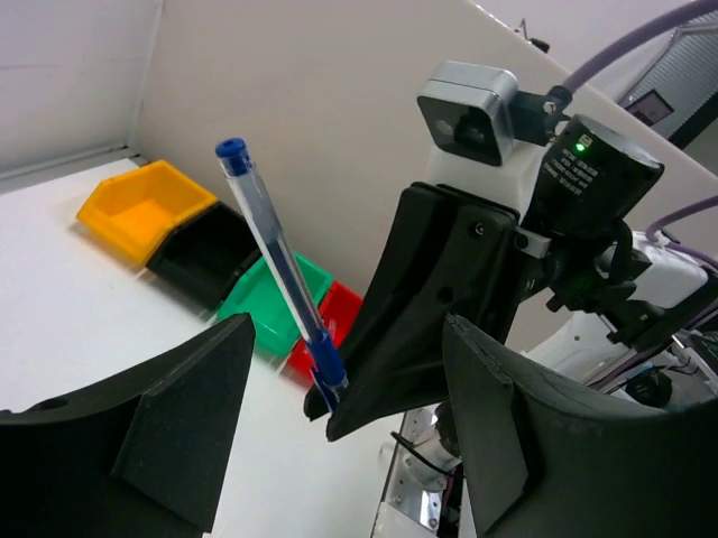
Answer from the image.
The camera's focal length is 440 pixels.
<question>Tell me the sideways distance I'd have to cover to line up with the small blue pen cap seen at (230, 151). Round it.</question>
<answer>Left by 3 cm</answer>
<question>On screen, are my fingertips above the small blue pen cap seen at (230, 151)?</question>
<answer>No</answer>
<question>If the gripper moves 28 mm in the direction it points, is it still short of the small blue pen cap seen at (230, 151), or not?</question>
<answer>No</answer>
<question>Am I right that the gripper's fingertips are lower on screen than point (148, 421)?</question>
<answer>No</answer>
